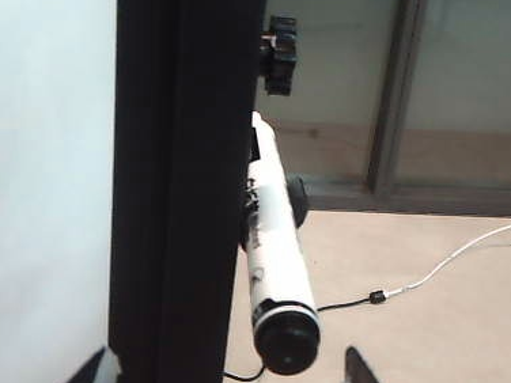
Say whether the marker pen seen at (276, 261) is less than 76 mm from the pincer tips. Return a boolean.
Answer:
true
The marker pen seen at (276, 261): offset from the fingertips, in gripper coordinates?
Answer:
right 5 mm; down 29 mm; forward 50 mm
